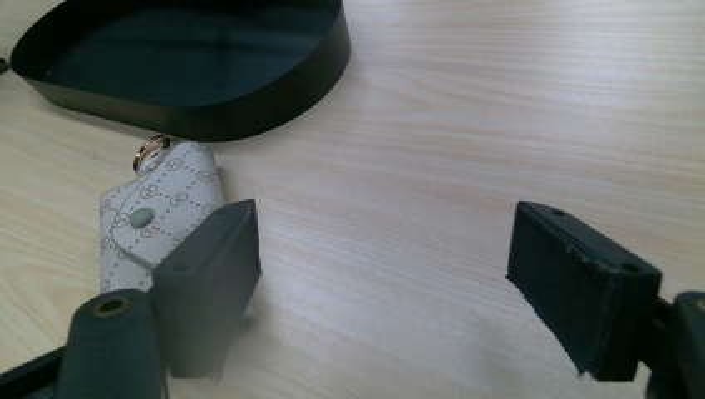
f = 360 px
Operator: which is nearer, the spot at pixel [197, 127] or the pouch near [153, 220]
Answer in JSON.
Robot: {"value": "pouch near [153, 220]"}
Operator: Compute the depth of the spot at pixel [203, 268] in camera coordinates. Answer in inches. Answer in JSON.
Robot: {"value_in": 2.7}
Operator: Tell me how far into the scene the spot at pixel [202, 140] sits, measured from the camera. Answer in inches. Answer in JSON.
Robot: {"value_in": 8.9}
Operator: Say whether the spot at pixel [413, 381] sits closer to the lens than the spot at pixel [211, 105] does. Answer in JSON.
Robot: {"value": true}
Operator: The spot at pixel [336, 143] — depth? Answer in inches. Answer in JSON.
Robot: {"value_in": 8.0}
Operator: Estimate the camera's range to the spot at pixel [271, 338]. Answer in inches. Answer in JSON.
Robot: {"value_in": 5.9}
